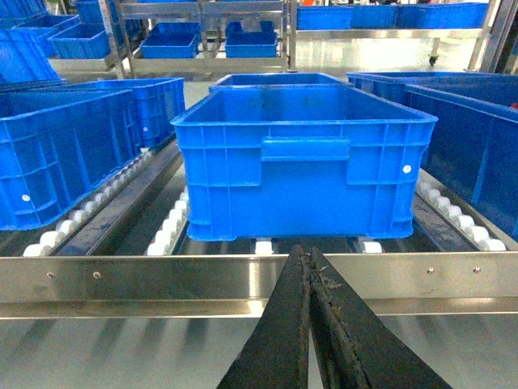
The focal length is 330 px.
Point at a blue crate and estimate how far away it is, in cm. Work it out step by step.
Location: (333, 147)
Edges: (184, 164), (420, 160)
Size in pixels = √((420 - 184)² + (164 - 160)²) = 236 px
Physical size ≈ 29.0 cm
Distance = focal length × physical size / size in pixels = 330 × 29.0 / 236 = 40.6 cm
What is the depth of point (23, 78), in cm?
105.6
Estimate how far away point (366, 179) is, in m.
0.41
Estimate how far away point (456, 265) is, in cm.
39.3
